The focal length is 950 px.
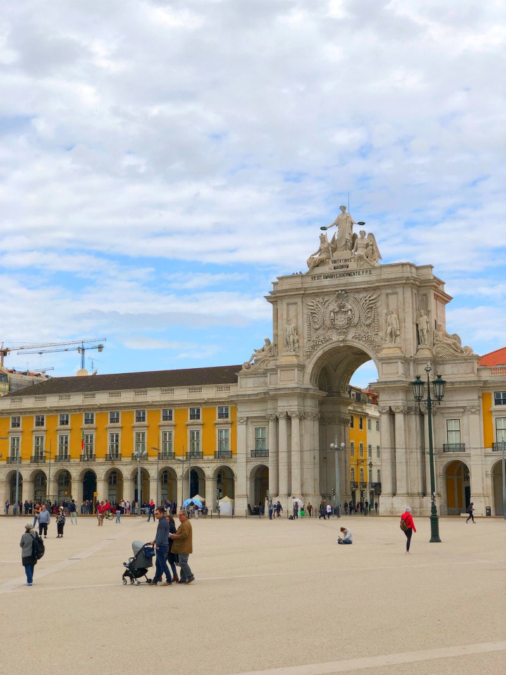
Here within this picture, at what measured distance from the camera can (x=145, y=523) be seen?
194ft

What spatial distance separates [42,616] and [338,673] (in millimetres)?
6732

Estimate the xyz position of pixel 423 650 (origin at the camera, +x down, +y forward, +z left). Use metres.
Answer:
(4.49, 13.62, -2.45)

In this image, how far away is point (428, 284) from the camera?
241 feet

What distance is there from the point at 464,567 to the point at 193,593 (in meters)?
9.24

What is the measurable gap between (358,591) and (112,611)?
18.3 feet

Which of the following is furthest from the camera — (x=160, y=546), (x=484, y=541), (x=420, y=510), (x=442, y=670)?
(x=420, y=510)

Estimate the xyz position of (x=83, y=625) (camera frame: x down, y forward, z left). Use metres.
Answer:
(4.84, 15.91, 2.85)

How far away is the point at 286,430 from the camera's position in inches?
2992

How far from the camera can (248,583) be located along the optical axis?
22172 mm

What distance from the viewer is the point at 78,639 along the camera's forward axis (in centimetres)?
1471

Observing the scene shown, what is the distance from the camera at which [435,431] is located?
2827 inches

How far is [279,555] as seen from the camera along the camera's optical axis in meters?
30.7

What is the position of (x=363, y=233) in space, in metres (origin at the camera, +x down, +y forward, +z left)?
(-8.43, 77.00, -8.97)

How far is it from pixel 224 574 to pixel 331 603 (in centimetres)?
664

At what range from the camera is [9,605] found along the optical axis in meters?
18.4

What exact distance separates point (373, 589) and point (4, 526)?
1561 inches

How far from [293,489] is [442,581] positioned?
5265 centimetres

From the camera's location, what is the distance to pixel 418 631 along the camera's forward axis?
15117mm

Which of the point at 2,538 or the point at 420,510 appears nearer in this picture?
the point at 2,538

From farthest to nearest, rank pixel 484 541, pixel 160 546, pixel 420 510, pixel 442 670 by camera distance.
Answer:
pixel 420 510
pixel 484 541
pixel 160 546
pixel 442 670

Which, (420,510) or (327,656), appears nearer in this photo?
(327,656)

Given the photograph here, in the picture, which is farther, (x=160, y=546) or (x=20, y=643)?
(x=160, y=546)
